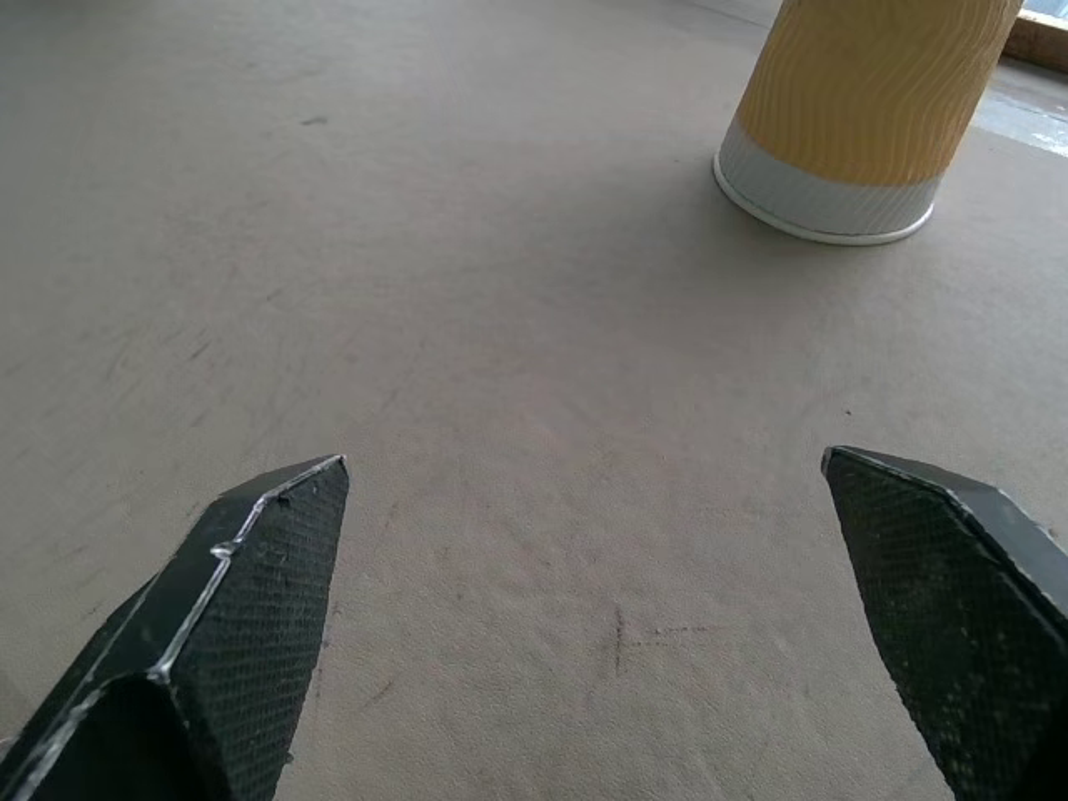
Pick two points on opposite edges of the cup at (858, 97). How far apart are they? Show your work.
True size ≈ 6.7 cm
Edge pixels: (759, 54), (959, 142)
Size in pixels = √((959 - 759)² + (142 - 54)²) = 219 px
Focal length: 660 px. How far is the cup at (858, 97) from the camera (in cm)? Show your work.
Distance from the camera = focal length × true size / size in pixels = 660 × 6.7 / 219 = 20.2 cm
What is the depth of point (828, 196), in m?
0.204
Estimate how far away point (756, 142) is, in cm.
21.4
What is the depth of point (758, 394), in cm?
16.0
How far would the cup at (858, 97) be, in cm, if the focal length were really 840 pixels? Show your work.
Distance from the camera = focal length × true size / size in pixels = 840 × 6.7 / 219 = 25.7 cm
